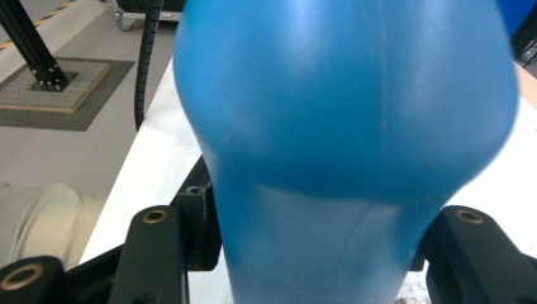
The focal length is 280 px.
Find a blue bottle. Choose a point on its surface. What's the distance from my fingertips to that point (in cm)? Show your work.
Where the fingertips would meet: at (289, 167), depth ≈ 11.2 cm
Blue bottle: at (347, 95), depth ≈ 3.9 cm
Ahead = object depth - fingertip depth = 3.9 - 11.2 = -7.3 cm
Right of the fingertips ≈ 0.2 cm
Down from the fingertips ≈ -1.4 cm
Total distance = √(ahead² + right² + down²) = √((-7.3)² + 0.2² + (-1.4)²) = 7.4 cm
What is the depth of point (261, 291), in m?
0.076
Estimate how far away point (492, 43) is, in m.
0.042
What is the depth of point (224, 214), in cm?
6.3
